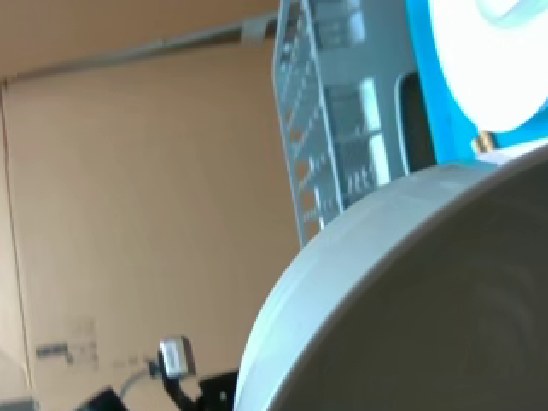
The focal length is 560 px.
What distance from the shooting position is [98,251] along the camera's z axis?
1174mm

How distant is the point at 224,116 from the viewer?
1223mm

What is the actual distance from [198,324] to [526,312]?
1084mm

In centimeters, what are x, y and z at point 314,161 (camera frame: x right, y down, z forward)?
(6.8, -7.5, 96.7)

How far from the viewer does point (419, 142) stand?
52.5 centimetres

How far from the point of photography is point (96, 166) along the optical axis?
1194 millimetres

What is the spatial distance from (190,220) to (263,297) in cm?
22.9

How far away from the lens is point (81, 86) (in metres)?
1.210

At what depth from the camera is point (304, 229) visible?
1025mm

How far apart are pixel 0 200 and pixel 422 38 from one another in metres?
1.000

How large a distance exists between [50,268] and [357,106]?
0.875 metres

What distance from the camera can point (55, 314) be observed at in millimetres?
1154

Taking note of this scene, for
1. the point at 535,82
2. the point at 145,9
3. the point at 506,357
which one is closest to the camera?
the point at 506,357

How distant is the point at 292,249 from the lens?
3.915 ft

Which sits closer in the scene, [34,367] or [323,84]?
[323,84]

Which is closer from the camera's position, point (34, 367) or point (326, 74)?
point (326, 74)

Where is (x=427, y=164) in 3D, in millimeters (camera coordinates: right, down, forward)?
(140, -37, 524)

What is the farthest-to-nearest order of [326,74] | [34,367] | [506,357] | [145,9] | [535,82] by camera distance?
[34,367] → [145,9] → [326,74] → [535,82] → [506,357]

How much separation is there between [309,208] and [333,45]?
526mm

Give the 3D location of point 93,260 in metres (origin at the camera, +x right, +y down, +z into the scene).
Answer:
(-0.393, 0.119, 1.171)

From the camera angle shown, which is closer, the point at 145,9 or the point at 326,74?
the point at 326,74

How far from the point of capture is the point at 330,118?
1.749 ft

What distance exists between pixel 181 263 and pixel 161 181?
18.4cm
